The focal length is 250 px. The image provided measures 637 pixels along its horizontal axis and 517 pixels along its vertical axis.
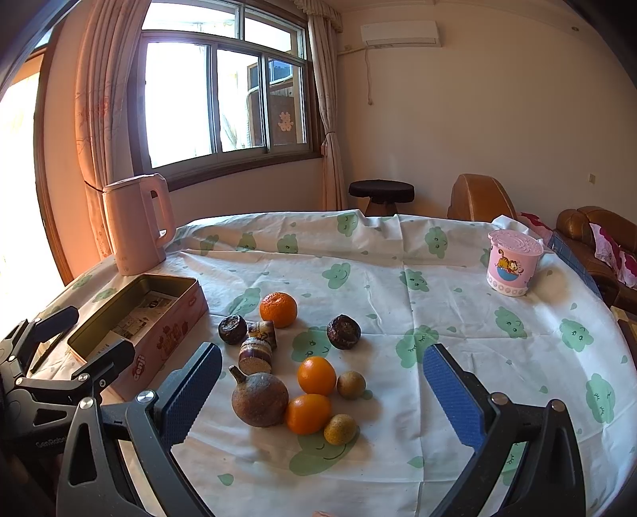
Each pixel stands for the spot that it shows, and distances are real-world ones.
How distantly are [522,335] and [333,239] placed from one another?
0.362 metres

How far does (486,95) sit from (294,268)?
98.77 inches

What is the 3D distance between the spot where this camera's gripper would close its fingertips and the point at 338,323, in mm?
134

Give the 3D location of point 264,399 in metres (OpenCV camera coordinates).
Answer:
(-0.044, 0.097, 0.167)

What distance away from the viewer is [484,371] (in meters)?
0.204

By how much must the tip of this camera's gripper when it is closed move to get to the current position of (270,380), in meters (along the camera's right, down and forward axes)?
(-0.042, 0.049, 0.052)

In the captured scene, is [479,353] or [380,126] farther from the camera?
[380,126]

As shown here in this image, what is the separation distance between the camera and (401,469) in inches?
5.28

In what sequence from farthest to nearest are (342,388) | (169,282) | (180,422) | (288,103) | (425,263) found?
(288,103), (425,263), (169,282), (342,388), (180,422)

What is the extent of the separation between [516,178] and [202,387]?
2.663 m

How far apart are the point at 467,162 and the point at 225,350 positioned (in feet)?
8.210

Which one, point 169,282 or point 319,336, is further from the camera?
point 169,282

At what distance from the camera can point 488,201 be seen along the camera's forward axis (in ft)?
3.430

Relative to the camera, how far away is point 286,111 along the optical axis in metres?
1.862

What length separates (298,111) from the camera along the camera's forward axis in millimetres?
1979

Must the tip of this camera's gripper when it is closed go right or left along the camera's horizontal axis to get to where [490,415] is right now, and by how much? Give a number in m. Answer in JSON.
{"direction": "right", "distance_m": 0.054}

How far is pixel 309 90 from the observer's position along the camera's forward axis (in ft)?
6.206

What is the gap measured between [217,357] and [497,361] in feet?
0.910

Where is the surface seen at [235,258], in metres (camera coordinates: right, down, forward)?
(-0.168, -0.030, 0.460)

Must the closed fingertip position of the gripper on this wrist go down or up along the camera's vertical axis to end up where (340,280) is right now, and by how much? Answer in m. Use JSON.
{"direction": "up", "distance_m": 0.027}

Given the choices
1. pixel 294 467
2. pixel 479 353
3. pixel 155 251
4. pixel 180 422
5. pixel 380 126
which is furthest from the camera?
pixel 380 126

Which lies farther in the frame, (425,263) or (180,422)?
(425,263)

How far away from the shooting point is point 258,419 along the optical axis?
162mm

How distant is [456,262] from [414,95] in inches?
91.25

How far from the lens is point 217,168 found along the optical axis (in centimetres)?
133.6

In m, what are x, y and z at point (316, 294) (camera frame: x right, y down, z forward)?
(-0.007, 0.029, 0.354)

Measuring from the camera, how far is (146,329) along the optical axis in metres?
0.288
